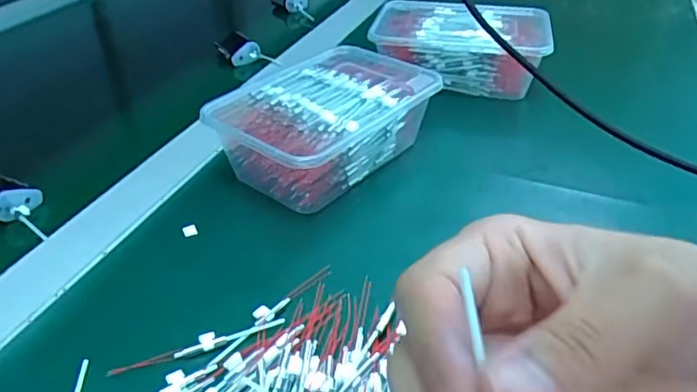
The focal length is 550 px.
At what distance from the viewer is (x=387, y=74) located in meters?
0.444

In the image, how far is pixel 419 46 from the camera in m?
0.512

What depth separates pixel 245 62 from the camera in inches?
24.47

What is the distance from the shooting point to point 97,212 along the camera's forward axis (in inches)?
15.44

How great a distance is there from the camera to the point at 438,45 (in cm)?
51.0

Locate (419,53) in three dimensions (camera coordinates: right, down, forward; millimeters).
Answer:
(66, -133, 512)

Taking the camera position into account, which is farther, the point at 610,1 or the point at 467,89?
the point at 610,1

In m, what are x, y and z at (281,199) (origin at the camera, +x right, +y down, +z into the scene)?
(-0.049, 0.003, 0.400)

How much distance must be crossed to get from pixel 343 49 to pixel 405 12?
114mm

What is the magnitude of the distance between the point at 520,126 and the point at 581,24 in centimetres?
32.2

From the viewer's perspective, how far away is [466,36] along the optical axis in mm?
519

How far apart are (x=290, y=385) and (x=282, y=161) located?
139 millimetres

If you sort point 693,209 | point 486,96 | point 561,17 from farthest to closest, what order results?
point 561,17
point 486,96
point 693,209

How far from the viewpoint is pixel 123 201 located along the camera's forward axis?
15.73 inches

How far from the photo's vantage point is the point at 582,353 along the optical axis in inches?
4.44

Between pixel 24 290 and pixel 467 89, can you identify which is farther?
pixel 467 89

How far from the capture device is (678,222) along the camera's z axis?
15.00 inches

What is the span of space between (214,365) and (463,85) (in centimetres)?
36.1

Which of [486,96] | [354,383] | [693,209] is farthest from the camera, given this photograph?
[486,96]

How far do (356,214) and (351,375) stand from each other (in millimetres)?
163

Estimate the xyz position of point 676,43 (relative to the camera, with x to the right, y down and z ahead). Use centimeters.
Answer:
(45.6, -21.2, 76.4)

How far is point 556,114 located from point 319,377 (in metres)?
0.353
